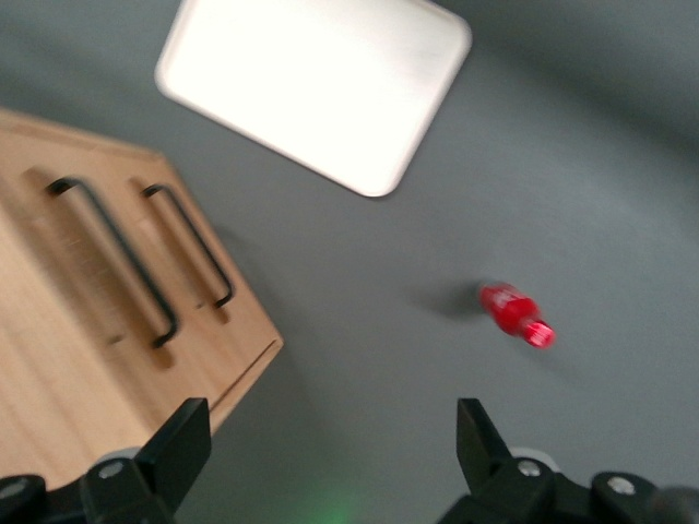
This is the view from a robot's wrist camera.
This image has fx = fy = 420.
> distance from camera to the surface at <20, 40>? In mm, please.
621 millimeters
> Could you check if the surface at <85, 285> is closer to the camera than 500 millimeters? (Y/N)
Y
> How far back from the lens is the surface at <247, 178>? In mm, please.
625 millimeters
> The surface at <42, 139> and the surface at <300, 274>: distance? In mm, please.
354 millimeters
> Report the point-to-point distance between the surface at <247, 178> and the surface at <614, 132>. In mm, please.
527 millimeters
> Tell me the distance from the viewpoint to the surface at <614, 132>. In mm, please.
582 millimeters
